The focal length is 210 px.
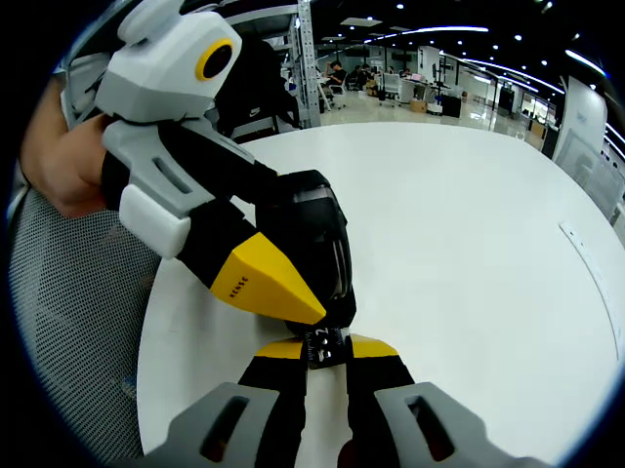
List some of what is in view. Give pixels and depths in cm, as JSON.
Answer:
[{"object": "blade", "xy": [322, 341], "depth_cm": 11.0}, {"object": "tape measure", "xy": [314, 229], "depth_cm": 9.5}]

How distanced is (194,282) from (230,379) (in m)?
0.10

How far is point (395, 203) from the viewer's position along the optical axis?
21.9 centimetres

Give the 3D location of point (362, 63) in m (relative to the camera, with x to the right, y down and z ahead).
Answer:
(1.155, -4.919, 4.141)

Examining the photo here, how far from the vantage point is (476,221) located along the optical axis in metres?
0.19

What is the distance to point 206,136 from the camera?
4.32 inches

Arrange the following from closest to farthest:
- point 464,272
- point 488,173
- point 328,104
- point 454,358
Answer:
1. point 454,358
2. point 464,272
3. point 488,173
4. point 328,104

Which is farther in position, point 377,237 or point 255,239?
point 377,237

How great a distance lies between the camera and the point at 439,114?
10.988 feet

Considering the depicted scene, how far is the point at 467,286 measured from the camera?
5.49 inches

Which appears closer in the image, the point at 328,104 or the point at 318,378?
the point at 318,378

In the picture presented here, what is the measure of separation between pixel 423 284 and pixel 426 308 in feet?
0.07

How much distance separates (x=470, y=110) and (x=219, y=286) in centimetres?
615.0

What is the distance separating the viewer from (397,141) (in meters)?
0.35

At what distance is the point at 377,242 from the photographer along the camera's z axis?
0.18 meters

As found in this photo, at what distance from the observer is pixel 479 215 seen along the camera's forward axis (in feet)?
0.64

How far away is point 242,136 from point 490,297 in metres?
1.01

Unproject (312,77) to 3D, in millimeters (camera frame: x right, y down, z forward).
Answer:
(-36, -703, 694)
